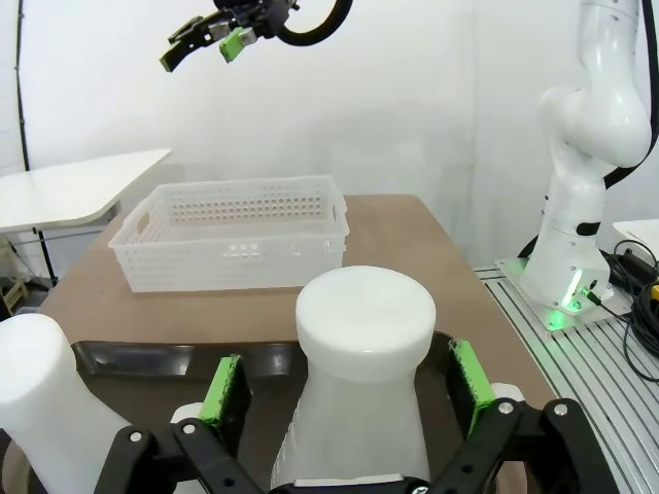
the spot at (126,322) or the spot at (425,407) farther away	The spot at (126,322).
the spot at (311,180) or the spot at (62,222) farther away	The spot at (62,222).
the spot at (214,79) or the spot at (445,338) farther away	The spot at (214,79).
sensor-to-spot at (315,207) distance	58.0 centimeters.
3D distance between the spot at (62,222) and the spot at (214,79)	76.6 centimeters.
direct distance the spot at (315,207)–the spot at (445,338)	32.8 centimeters.
distance between the spot at (425,407) and the spot at (311,180)	38.0 centimeters.
